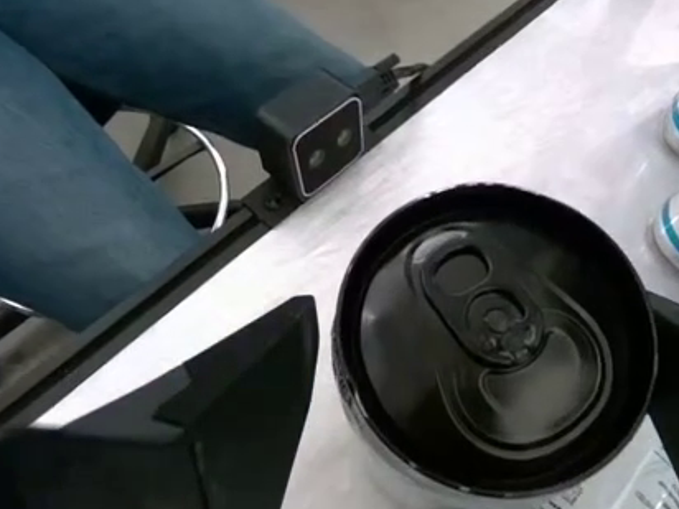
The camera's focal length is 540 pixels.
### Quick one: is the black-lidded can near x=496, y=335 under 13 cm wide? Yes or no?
Yes

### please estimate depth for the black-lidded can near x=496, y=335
The black-lidded can near x=496, y=335 is at a depth of 9.0 cm.

